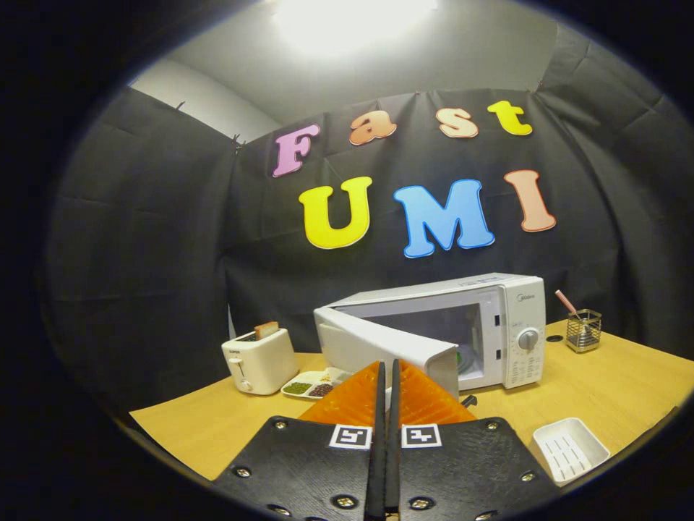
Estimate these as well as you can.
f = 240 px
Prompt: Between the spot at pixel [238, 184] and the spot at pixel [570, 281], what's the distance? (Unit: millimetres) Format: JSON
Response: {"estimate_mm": 1605}

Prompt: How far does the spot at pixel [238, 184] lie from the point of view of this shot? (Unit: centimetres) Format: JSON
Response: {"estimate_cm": 113.6}

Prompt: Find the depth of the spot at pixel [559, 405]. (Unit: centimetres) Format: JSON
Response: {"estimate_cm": 18.8}

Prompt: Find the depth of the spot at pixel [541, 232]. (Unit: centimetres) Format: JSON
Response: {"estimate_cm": 64.9}

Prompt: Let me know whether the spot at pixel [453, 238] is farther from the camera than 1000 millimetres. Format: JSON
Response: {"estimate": false}

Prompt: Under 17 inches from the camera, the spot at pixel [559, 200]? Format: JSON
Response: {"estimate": false}

